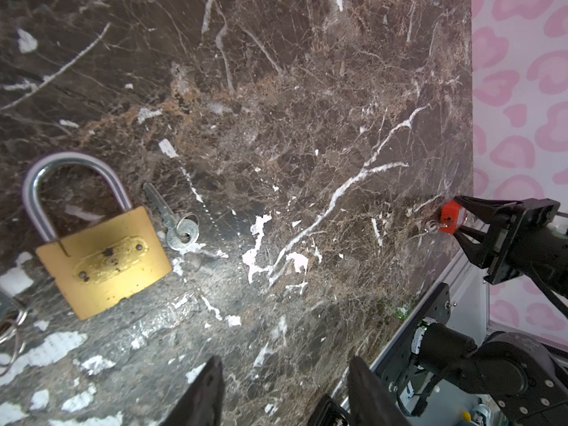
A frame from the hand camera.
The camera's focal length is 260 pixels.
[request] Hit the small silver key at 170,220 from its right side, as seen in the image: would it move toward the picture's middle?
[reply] No.
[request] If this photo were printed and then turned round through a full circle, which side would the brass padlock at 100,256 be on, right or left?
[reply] Left.
